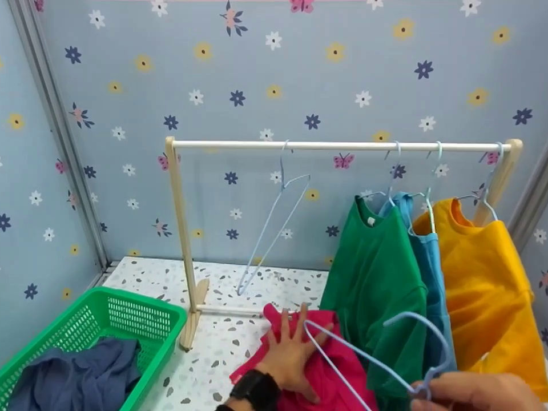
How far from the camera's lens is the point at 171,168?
56.1 cm

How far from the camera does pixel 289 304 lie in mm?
809

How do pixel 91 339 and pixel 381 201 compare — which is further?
pixel 381 201

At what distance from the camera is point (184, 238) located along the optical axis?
2.089 feet

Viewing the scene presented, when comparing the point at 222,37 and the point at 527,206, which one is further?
the point at 527,206

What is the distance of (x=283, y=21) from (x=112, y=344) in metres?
0.796

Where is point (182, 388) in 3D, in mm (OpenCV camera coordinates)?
(-188, 375, 596)

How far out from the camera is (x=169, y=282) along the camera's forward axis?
0.858 metres

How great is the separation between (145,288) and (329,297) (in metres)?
0.508

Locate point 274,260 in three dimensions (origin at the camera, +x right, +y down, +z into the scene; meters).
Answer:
(0.000, 0.169, 0.929)

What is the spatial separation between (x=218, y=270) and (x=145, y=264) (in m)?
0.237

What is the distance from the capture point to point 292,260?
0.931 metres

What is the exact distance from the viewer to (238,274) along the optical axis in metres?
0.898

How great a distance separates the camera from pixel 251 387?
45.1cm

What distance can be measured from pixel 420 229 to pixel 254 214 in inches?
17.17

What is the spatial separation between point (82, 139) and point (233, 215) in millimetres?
459

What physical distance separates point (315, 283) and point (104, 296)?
1.834ft

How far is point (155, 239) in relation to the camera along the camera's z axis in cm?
92.5

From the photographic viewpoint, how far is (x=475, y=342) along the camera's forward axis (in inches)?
19.35

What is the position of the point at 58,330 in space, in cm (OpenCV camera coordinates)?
(-45.3, 26.3, 59.0)
